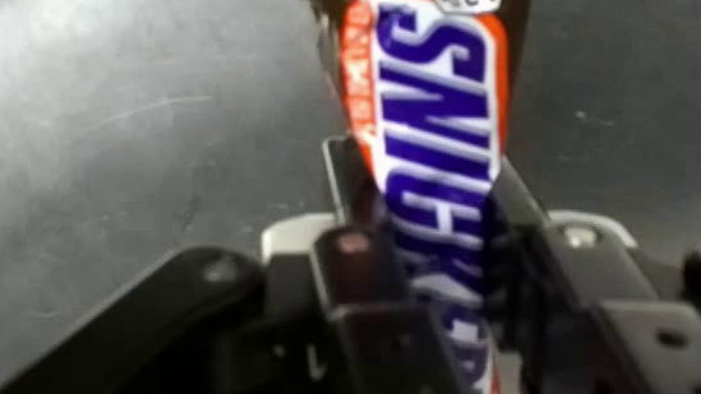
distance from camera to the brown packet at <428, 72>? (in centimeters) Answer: around 14.8 cm
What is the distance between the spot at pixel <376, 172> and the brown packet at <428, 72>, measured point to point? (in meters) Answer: around 0.018 m
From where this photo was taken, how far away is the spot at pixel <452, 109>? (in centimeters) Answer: around 14.9 cm
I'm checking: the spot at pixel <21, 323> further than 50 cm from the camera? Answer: no
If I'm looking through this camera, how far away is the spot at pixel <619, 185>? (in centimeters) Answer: around 23.8 cm
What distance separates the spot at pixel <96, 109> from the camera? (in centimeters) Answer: around 23.1 cm
